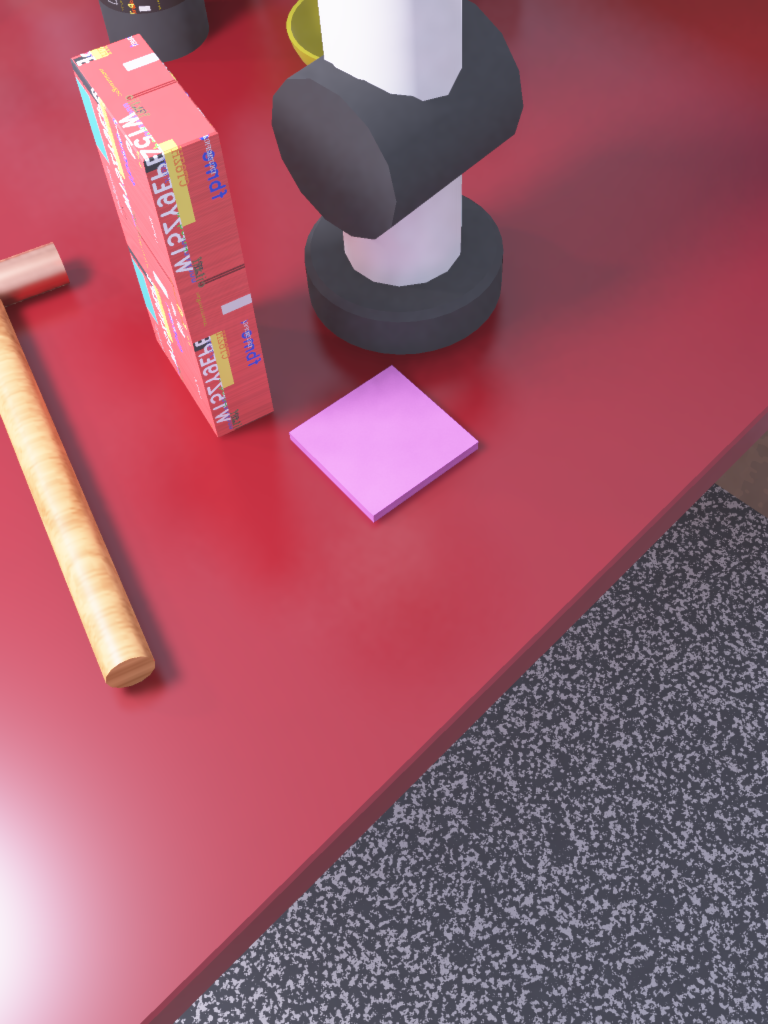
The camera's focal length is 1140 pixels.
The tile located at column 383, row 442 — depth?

around 62.8 cm

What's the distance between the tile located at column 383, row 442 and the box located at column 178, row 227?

around 17.0 cm

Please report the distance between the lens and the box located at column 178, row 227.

around 52.0 cm

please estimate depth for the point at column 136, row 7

around 80.9 cm

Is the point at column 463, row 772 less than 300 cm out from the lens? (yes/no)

yes

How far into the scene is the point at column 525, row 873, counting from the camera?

around 118.5 cm

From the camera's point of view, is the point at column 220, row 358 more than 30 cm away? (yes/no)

yes

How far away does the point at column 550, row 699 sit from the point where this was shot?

around 129.3 cm

